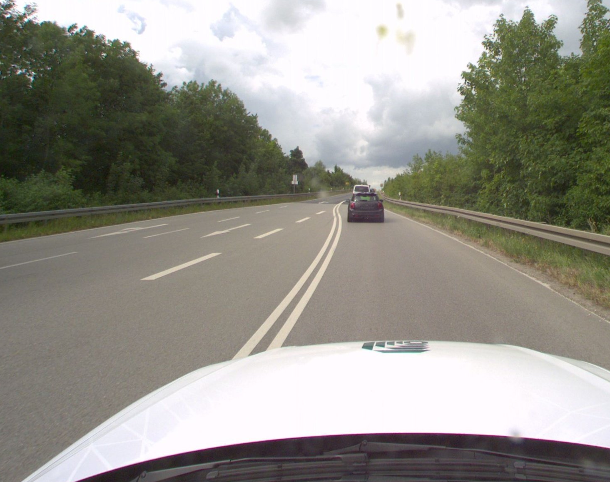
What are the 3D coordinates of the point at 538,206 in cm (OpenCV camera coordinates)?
(679, -92, 1061)

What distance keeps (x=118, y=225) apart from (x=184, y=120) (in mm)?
23492

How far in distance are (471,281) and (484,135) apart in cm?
1219

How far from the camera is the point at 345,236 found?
516 inches

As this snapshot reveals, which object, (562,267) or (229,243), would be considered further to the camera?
(229,243)

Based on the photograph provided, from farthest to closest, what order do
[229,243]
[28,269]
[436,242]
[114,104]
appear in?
1. [114,104]
2. [229,243]
3. [436,242]
4. [28,269]

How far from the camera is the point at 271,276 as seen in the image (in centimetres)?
759

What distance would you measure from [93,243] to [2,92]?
13733 millimetres

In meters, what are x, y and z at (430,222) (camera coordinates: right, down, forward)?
(5.64, -0.76, 17.30)

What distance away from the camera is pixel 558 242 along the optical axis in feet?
25.9

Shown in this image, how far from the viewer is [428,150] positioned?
28.7 meters

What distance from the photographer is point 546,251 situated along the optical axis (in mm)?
7775

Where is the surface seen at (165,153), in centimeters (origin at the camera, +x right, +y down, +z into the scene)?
(-991, -650, 3210)

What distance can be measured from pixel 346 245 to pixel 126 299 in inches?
229

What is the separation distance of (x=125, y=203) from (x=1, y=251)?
38.9 ft

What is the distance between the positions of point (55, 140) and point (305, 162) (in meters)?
34.2

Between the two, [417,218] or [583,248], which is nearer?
[583,248]

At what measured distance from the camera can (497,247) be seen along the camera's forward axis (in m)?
9.26

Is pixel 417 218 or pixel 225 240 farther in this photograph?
pixel 417 218

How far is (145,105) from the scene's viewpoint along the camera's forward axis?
33022mm

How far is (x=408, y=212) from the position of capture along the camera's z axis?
23321mm

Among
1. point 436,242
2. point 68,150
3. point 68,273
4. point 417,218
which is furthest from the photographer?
point 68,150

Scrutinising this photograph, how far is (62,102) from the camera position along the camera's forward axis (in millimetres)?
23696
